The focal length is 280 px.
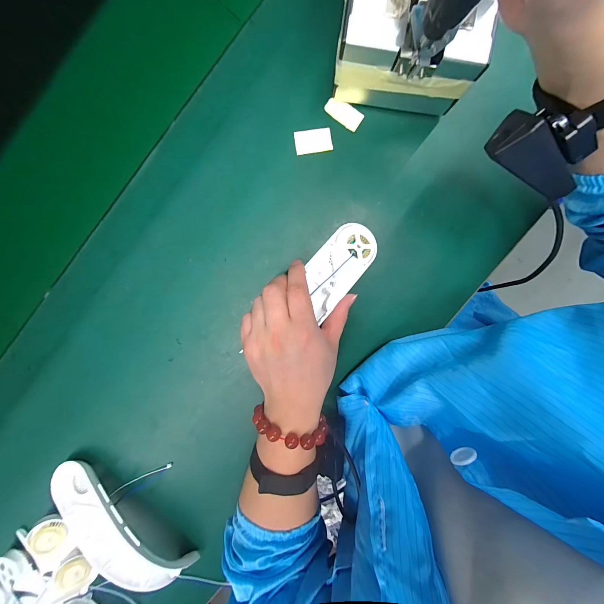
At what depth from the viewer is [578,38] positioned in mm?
150

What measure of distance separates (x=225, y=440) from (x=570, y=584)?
1.042 feet

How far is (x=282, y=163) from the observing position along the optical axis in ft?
1.036

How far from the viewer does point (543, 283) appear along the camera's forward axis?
3.473 feet

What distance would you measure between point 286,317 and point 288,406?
8.5 cm

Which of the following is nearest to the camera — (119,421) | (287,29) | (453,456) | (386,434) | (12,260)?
(453,456)

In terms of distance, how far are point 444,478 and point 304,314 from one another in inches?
6.93

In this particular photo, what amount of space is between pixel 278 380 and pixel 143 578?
308 mm

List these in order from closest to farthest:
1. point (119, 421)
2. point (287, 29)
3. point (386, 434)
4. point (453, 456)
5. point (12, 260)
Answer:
point (453, 456)
point (386, 434)
point (287, 29)
point (119, 421)
point (12, 260)

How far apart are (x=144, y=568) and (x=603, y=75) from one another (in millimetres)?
600

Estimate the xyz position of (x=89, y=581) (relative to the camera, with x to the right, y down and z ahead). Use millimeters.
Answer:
(-261, 343, 337)

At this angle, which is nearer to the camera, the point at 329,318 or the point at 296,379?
the point at 296,379

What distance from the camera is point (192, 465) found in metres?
0.351

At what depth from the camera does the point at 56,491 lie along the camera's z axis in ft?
1.045

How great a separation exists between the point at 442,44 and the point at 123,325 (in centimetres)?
41.8

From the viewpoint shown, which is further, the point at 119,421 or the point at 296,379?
the point at 119,421

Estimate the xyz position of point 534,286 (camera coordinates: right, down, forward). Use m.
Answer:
(0.908, -0.060, 1.088)

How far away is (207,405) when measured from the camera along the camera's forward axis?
0.343m

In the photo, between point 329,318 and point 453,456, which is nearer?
point 453,456

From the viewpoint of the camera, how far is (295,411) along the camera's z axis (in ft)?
0.863

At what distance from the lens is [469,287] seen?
13.34 inches

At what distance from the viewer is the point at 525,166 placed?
203mm

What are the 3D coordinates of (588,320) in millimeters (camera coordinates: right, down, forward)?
(213, 14, 206)
